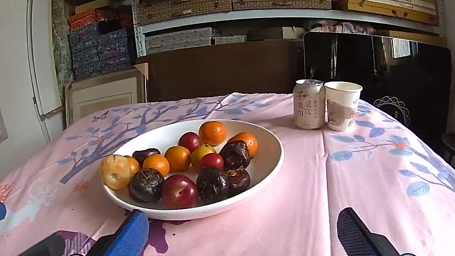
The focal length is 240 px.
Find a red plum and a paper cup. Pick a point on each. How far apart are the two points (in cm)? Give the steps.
Red plum: pixel (180, 191), depth ≈ 23.8 cm
Paper cup: pixel (343, 105), depth ≈ 39.9 cm
Offset in the image plane ≈ 27.3 cm
Depth offset = 39.9 − 23.8 = 16.1 cm
Straight-line distance = √(offset in the image plane² + depth offset²) = √(27.3² + 16.1²) = 31.7 cm
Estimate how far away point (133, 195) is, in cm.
25.2
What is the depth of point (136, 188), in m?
0.24
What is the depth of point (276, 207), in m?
0.26
